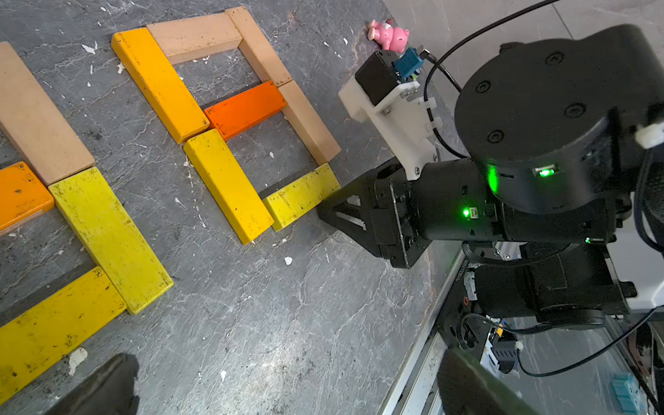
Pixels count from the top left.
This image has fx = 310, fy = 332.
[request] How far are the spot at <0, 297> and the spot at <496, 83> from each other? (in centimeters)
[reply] 26.8
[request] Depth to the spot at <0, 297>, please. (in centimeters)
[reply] 14.7
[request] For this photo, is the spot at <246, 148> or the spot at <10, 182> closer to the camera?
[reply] spot at <10, 182>
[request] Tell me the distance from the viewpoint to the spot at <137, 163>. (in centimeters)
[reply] 21.4
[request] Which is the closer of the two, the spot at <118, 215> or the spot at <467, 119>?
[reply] spot at <467, 119>
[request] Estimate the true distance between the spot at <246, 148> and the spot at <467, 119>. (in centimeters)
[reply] 19.4
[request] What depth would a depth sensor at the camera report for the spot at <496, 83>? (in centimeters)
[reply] 14.8
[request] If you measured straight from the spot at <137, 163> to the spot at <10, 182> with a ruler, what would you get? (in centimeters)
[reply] 7.4
